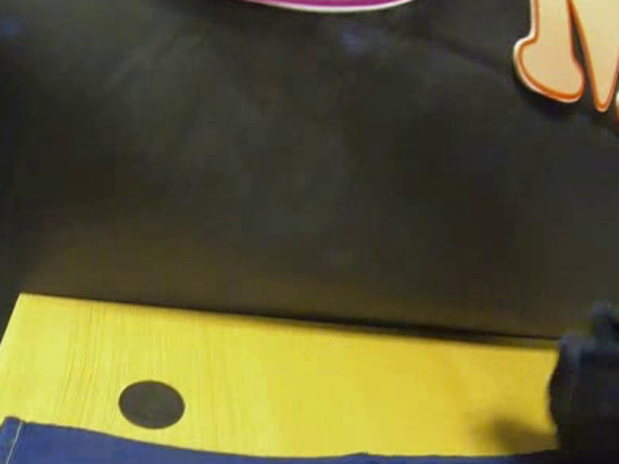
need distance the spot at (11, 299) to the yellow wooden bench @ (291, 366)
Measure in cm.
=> 28.2 cm.
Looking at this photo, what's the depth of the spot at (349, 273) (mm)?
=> 484 mm.
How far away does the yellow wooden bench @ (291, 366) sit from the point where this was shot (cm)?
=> 46.0 cm.
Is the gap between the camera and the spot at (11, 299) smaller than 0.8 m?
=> Yes.
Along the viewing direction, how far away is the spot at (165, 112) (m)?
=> 0.351 m.
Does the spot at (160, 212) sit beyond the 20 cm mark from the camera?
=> Yes.
